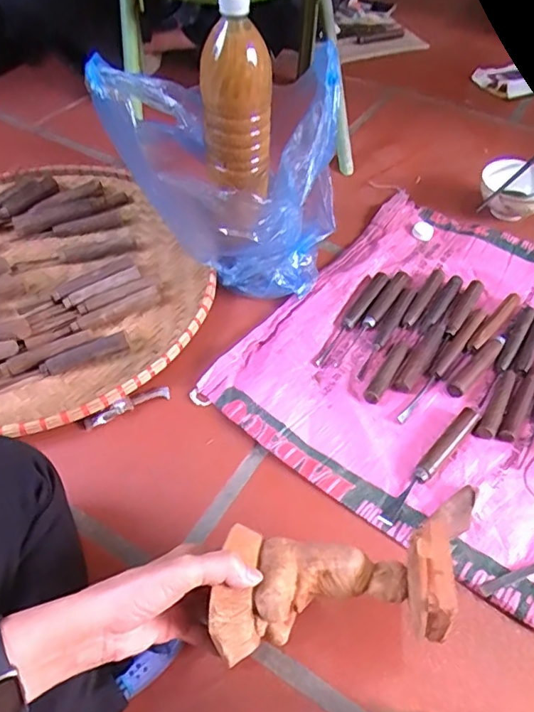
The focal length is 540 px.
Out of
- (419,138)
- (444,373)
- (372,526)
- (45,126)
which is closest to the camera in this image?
(372,526)

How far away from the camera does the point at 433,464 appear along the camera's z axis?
576 millimetres

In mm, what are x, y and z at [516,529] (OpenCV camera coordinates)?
(252, 175, 545)

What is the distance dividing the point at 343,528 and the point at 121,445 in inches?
10.04

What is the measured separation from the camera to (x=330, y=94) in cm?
62.2

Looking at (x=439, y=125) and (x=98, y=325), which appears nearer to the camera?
(x=98, y=325)

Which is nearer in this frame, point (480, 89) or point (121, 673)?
point (121, 673)

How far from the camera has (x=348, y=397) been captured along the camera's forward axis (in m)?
0.649

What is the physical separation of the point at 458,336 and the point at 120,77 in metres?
0.506

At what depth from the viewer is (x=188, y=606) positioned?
1.396ft

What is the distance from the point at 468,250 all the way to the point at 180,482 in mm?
538

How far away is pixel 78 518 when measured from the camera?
543 millimetres

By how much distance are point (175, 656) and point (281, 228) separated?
1.570 feet

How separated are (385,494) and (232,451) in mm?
171

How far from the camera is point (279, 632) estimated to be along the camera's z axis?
16.83 inches

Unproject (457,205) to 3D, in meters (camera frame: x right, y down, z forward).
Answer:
(0.315, -0.248, 0.902)

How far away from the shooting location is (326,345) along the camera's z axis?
0.697 m

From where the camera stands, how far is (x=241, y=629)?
390 mm

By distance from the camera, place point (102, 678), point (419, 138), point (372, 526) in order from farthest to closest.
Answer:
point (419, 138) > point (372, 526) > point (102, 678)

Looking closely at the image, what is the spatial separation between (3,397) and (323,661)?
1.473 feet

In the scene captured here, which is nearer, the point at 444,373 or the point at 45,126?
the point at 444,373

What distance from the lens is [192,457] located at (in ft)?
1.947

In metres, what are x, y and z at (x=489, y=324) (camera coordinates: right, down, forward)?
(0.290, -0.041, 0.709)
